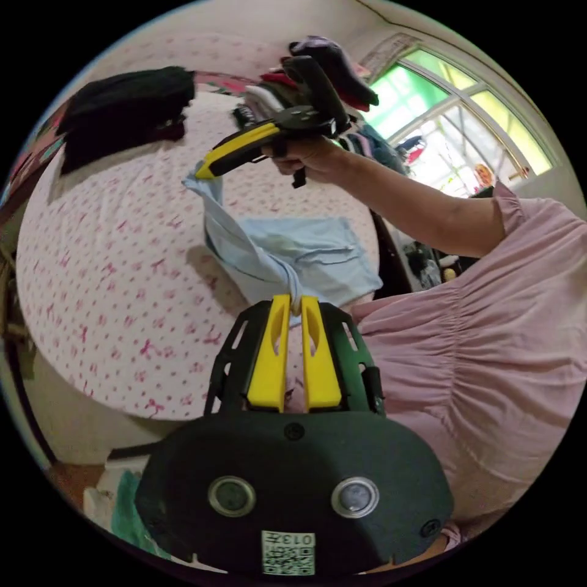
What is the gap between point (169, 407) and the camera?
163 mm

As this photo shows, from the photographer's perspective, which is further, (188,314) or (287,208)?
(287,208)

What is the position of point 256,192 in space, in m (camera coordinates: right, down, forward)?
(-0.087, -0.238, 0.341)

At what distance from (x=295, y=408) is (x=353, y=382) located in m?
0.233

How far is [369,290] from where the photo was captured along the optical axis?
0.459 metres

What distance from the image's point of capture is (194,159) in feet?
0.898

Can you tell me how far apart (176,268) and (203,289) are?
0.054 meters

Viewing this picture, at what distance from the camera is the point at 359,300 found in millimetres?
427

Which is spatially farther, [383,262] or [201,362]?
[383,262]

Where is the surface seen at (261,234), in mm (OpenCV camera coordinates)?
(-64, -123, 313)

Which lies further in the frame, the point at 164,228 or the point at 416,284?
the point at 416,284

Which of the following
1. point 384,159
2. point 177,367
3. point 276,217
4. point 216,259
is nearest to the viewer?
point 177,367

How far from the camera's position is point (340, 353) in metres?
0.078

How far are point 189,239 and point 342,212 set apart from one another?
46.4 centimetres

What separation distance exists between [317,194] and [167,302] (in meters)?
0.486

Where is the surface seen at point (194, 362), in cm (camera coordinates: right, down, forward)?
(-13.6, 8.6, 20.1)

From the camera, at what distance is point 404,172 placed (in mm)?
619

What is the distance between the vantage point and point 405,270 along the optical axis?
0.629m

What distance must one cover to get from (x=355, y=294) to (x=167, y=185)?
0.485m

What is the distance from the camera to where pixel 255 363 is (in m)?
0.074

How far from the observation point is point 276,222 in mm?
342

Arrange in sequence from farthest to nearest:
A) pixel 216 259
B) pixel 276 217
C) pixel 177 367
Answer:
pixel 276 217
pixel 216 259
pixel 177 367

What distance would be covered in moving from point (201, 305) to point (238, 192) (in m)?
0.252
